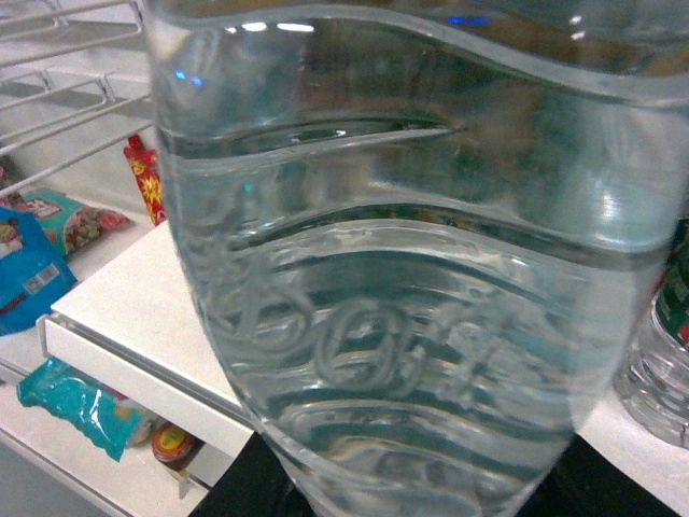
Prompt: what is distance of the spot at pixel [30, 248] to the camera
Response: Depth: 59.4 cm.

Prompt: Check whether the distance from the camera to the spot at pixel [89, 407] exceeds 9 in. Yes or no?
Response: Yes

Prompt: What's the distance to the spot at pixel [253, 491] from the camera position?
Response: Close to 6.5 cm.

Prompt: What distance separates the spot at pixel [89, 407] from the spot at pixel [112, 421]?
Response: Roughly 3.7 cm in a straight line.

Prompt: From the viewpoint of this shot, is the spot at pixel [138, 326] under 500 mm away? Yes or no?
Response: Yes

